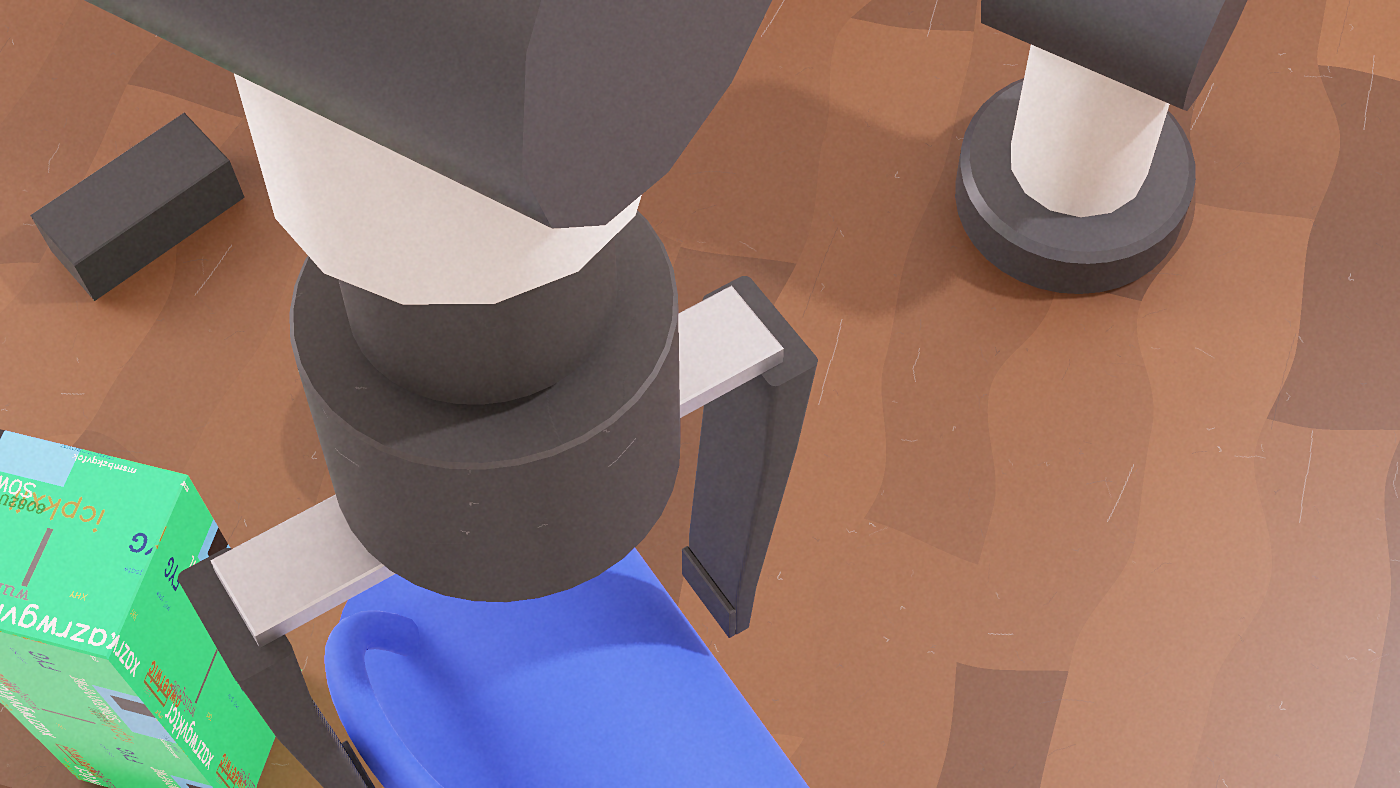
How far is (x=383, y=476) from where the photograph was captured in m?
0.356

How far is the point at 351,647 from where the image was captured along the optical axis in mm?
489

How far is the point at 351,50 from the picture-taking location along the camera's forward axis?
244 millimetres

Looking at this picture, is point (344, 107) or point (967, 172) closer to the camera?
point (344, 107)

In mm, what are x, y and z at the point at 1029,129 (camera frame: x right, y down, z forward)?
(148, -119, 888)

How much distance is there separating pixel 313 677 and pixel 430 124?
64.3cm

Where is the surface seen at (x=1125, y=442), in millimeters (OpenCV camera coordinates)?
(194, 22, 899)

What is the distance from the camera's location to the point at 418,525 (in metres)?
0.366

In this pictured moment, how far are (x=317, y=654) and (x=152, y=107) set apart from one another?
1.030 ft

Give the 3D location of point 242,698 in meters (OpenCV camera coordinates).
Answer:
(-0.183, 0.122, 0.789)

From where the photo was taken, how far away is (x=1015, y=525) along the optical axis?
0.881 meters

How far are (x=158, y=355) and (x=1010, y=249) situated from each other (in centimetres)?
40.3

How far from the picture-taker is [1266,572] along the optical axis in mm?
868

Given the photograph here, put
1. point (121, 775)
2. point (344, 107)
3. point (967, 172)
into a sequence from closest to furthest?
point (344, 107), point (121, 775), point (967, 172)

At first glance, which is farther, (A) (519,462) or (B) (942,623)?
(B) (942,623)

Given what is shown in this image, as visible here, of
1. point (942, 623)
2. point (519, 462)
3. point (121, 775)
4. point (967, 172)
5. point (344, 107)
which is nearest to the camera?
point (344, 107)

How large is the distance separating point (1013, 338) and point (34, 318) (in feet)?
1.526

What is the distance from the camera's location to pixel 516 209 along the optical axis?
0.857 ft

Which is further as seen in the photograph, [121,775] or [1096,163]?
[1096,163]

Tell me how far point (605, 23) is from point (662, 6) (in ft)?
0.056

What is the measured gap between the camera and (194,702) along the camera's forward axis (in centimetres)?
73.8

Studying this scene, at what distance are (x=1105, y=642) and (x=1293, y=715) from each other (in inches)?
3.28

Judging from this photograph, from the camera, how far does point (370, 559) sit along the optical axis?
1.290ft
